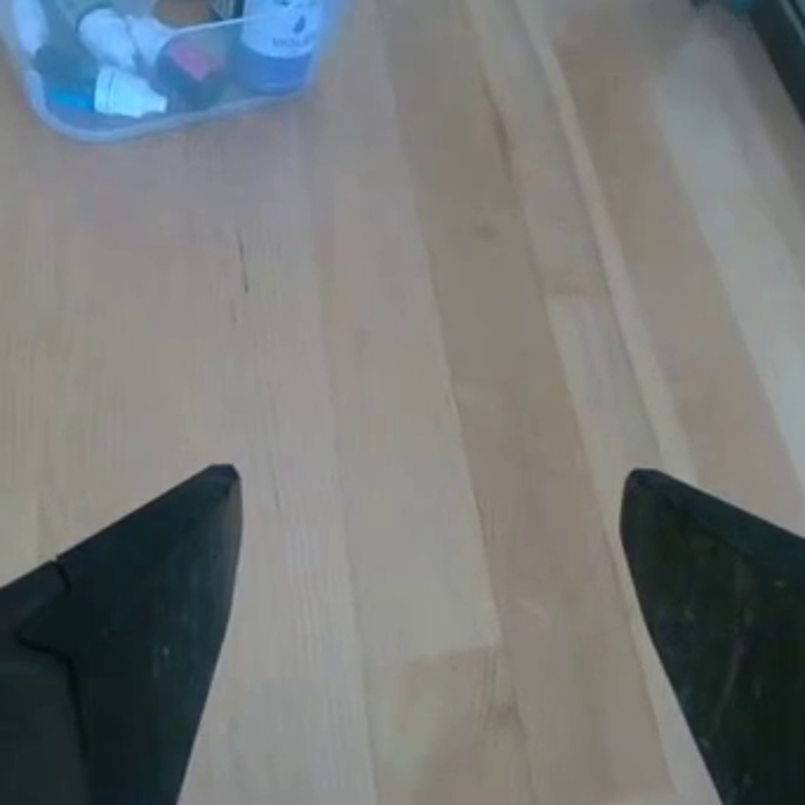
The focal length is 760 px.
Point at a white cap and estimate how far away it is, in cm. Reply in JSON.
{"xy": [130, 100], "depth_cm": 28.6}
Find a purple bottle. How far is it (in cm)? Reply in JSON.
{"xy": [281, 34], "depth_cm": 28.7}
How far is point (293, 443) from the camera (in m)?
0.26
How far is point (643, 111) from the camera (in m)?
0.39
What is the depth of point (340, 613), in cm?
23.4
